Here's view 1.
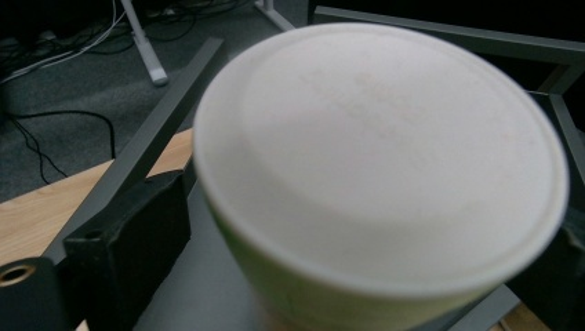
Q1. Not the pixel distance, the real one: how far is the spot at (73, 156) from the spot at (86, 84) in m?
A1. 0.62

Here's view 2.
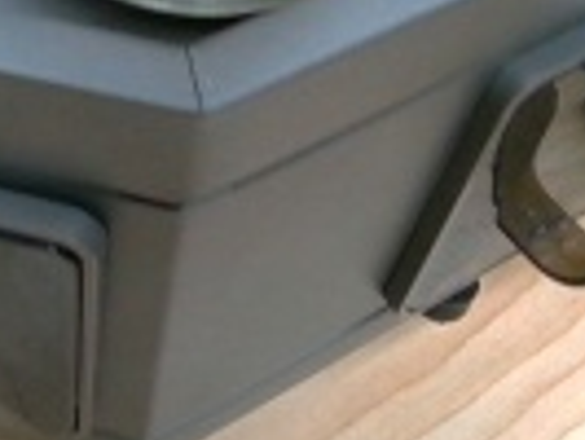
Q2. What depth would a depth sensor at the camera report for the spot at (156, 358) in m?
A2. 0.17

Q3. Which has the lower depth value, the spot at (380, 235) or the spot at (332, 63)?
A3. spot at (332, 63)

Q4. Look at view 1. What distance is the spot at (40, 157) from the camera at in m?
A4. 1.54

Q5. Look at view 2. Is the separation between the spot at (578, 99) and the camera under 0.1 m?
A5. no

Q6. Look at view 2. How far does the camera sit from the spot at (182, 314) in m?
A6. 0.16

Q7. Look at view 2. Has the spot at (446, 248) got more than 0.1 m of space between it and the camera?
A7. yes

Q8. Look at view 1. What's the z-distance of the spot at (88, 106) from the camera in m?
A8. 1.79

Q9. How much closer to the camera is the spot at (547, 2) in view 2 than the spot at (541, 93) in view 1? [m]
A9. 0.09

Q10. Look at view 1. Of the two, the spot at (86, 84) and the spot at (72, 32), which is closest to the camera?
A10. spot at (86, 84)

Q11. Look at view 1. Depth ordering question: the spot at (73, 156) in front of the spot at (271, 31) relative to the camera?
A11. yes

